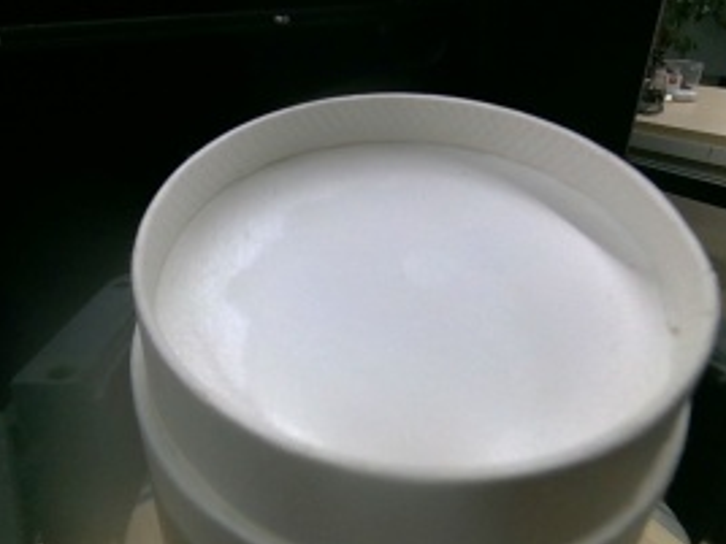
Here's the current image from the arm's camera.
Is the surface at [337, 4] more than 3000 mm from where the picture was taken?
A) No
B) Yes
A

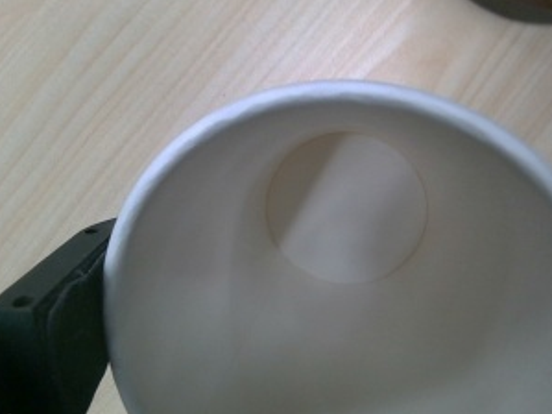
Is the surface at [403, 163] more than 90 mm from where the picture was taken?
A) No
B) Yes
B

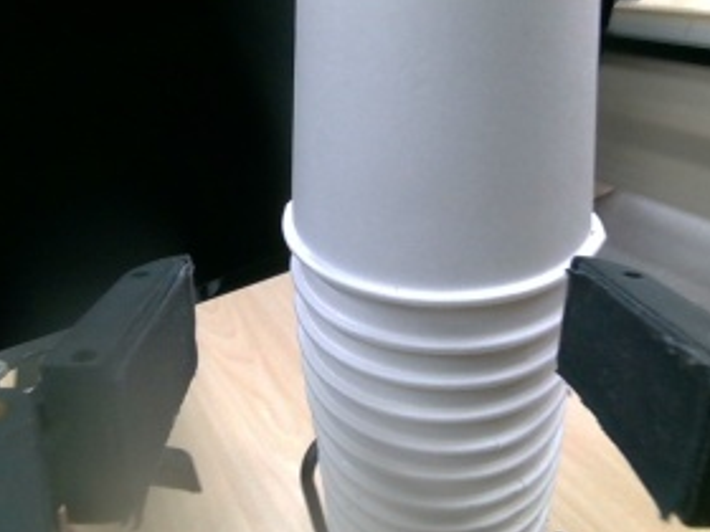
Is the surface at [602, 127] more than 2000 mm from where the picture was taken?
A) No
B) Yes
A

